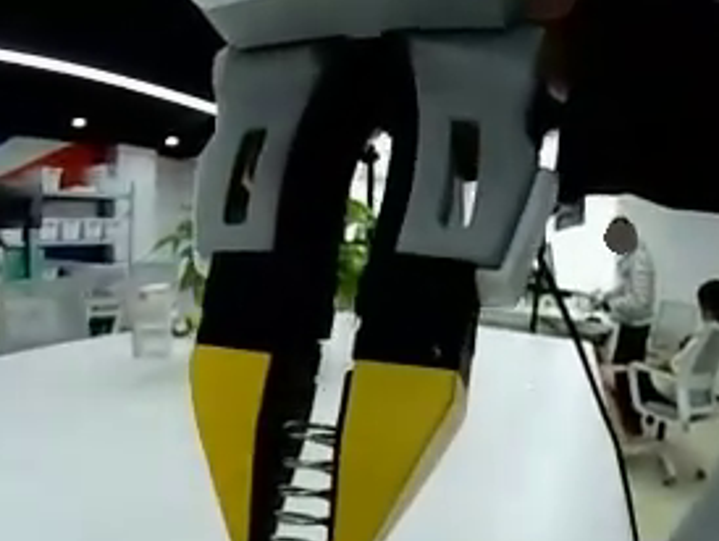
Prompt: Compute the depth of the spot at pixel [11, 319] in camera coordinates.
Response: 2.60 m

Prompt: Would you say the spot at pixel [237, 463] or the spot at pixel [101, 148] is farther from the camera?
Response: the spot at pixel [101, 148]

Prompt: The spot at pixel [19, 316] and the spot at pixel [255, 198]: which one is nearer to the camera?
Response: the spot at pixel [255, 198]

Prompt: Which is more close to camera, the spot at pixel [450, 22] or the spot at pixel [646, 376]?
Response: the spot at pixel [450, 22]

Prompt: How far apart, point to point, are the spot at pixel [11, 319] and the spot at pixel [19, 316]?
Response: 0.06 m

